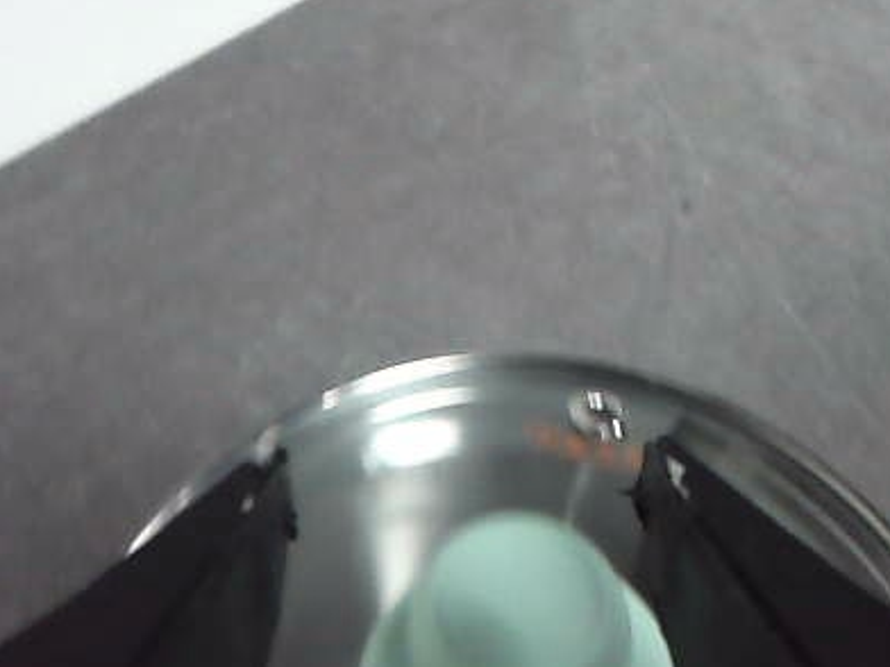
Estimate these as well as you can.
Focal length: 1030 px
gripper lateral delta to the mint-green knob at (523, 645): right by 0.7 cm
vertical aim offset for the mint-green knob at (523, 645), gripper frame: down by 2.9 cm
